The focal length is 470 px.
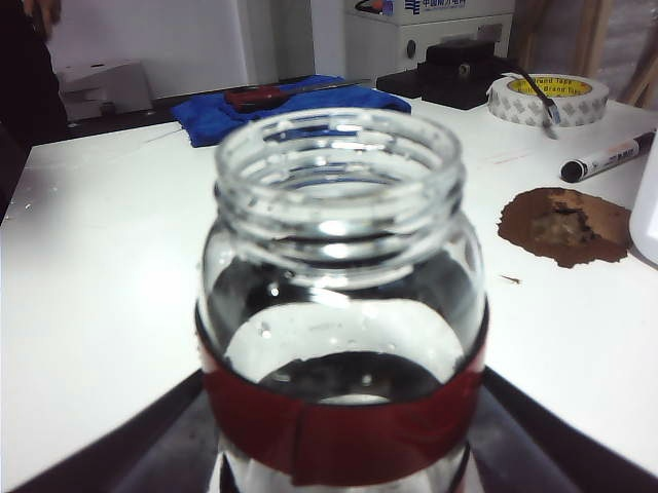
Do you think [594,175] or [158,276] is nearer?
[158,276]

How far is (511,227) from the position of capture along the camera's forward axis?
0.312 meters

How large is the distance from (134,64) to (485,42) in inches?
124.45

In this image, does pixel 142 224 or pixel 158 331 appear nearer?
pixel 158 331

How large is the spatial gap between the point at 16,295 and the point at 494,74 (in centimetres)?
54.6

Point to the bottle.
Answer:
[339,308]

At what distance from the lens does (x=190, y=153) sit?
1.489 feet

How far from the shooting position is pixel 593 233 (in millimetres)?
303

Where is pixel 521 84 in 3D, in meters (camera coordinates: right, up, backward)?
(0.214, 0.184, -0.538)

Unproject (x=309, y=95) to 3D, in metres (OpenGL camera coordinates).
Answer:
(-0.028, 0.172, -0.534)

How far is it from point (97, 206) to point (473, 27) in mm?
1672

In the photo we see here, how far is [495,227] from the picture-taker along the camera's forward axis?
1.026ft

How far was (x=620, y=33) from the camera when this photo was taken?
1.954 metres

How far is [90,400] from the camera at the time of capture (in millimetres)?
204

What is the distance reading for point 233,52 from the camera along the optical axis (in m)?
3.401

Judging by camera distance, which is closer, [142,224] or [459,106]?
[142,224]

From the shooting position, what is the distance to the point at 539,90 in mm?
487

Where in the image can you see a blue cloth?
[288,103]

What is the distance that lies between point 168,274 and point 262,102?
0.296 meters
